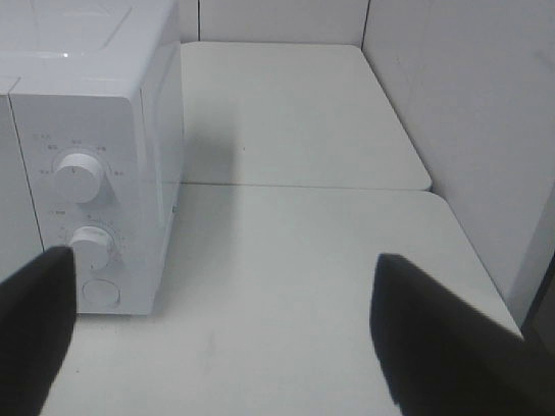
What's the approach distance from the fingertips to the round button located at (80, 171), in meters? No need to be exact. 0.26 m
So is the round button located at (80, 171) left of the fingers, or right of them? left
